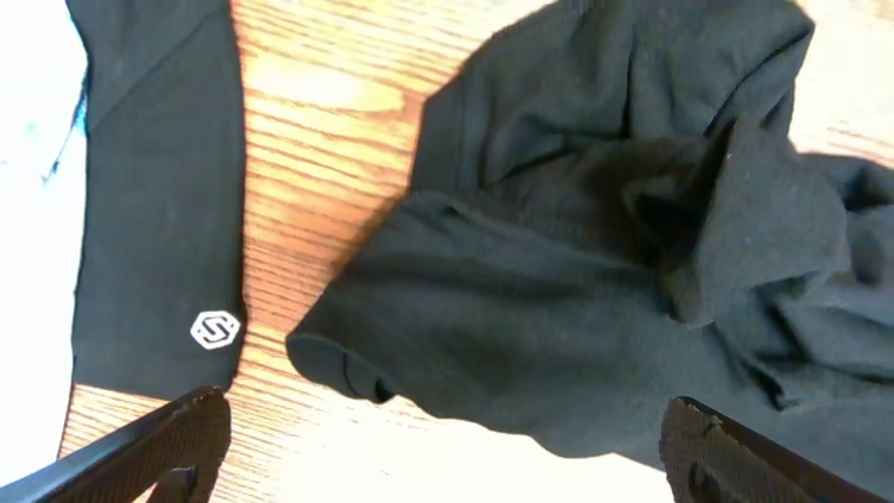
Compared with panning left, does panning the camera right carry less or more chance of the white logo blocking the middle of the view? less
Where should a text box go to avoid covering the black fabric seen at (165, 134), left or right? right
